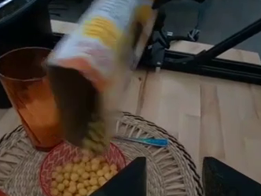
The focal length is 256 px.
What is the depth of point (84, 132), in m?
0.290
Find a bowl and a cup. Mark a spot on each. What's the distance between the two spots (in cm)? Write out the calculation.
Bowl: at (81, 174), depth ≈ 35.6 cm
Cup: at (25, 94), depth ≈ 35.1 cm
Difference in the image plane ≈ 13.5 cm
Depth difference = 35.6 - 35.1 = 0.5 cm
Distance = √(difference in the image plane² + depth difference²) = √(13.5² + 0.5²) = 13.5 cm
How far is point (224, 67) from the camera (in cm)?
69.9
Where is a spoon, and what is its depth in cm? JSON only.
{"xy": [147, 141], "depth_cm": 49.0}
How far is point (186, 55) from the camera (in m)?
0.710
